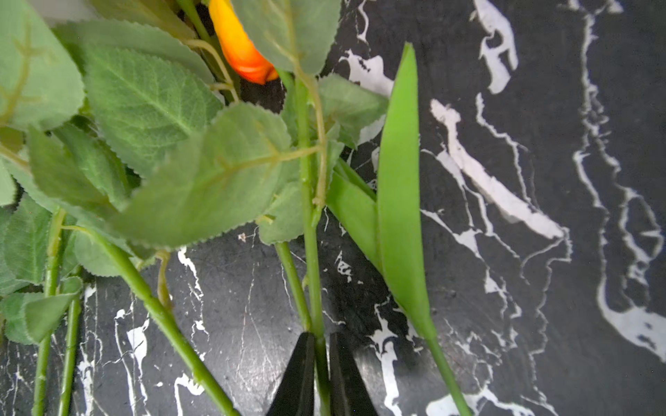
2 in — is pixel x=487, y=232 closer than that to the camera?
no
I need the actual distance from pixel x=432, y=20 to pixel x=487, y=232, not the on-screen one.
Looks like 3.7 in.
State how much farther from the camera pixel x=55, y=335 is than pixel x=461, y=214.
Pixel x=55, y=335 is 2.0 in farther back.
the depth at pixel x=453, y=383?
Its depth is about 4.0 in.
So how far away from us is pixel x=498, y=81 in this picture?
Around 4.0 in.
I'd like the distance from the camera to pixel x=432, y=20.
Approximately 4.2 in.
